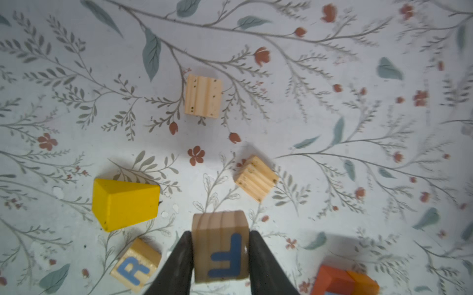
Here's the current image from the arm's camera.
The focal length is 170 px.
Q1. Would sliding the plain natural-wood cube at pixel (204, 87) a little leftward in the image bring it nearer to the orange block at pixel (334, 281)?
A1. No.

Q2. Which side of the orange block at pixel (334, 281), left or right in the camera view, faces away from the plain natural-wood cube at pixel (204, 87)?
A2. Right.

